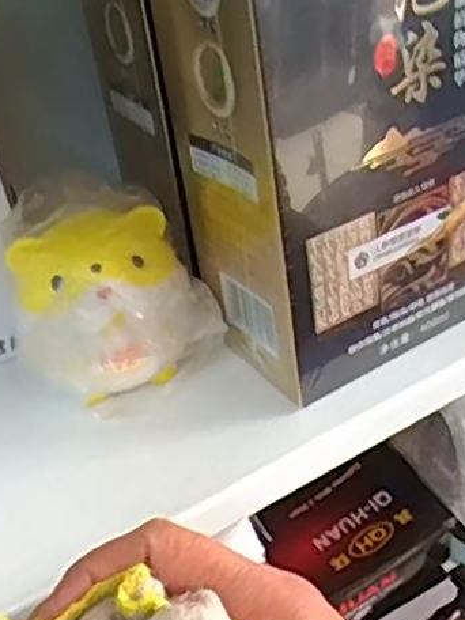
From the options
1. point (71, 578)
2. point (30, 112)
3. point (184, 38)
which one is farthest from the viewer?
point (30, 112)

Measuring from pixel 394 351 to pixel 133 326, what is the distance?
12.0 cm

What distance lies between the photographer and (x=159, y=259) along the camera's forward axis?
37.7 cm

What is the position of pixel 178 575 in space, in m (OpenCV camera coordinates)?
(-0.016, 0.081, 0.260)

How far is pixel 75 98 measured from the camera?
0.508m

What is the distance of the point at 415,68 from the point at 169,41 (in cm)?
9.9

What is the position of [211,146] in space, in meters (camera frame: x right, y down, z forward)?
(-0.009, -0.068, 0.344)

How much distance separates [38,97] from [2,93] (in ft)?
0.075

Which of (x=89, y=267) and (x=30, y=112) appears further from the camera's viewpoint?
(x=30, y=112)

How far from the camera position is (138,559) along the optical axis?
0.856 ft

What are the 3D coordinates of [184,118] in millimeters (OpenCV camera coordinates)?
(-21, -81, 354)

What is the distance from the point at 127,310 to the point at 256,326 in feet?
0.191

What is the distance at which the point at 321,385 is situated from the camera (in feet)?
1.200

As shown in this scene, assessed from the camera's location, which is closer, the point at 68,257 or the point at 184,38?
the point at 184,38

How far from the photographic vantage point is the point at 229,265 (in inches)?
14.71

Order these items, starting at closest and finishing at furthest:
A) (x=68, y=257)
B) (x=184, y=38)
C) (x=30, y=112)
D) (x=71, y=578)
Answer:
(x=71, y=578), (x=184, y=38), (x=68, y=257), (x=30, y=112)

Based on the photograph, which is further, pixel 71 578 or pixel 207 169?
pixel 207 169

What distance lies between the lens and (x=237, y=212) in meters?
0.346

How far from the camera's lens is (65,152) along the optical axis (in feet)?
1.706

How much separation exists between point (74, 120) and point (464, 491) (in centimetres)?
35.9

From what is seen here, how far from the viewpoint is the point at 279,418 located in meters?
0.372

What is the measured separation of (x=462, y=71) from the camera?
330mm

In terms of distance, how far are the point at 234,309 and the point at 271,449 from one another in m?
0.066
